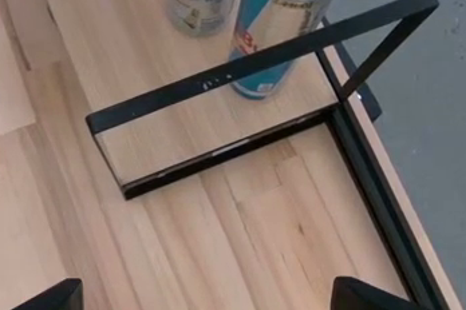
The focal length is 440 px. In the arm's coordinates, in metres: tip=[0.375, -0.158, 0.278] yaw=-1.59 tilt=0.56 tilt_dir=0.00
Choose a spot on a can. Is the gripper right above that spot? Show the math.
Can: pixel (284, 0)
Spot straight below the gripper: (187, 304)
Error right in the image ≈ 0.049 m
Error up in the image ≈ 0.161 m
Image right, in the arm's axes = (cos(yaw), sin(yaw)) = (cos(-1.59), sin(-1.59)) = (-0.019, -1.000)
Image up, in the arm's axes = (-sin(yaw), cos(yaw)) = (1.000, -0.019)
Move = error right * image right + error up * image up = 0.049 * (-0.019, -1.000) + 0.161 * (1.000, -0.019) = (0.160, -0.052) m
New position = tip + move = (0.375, -0.158) + (0.160, -0.052) = (0.535, -0.210) m
Distance to move = sqrt(0.160^2 + (-0.052)^2) = 0.168 m
Lined up (within 0.02 m)? 0.168 >= 0.02, so no
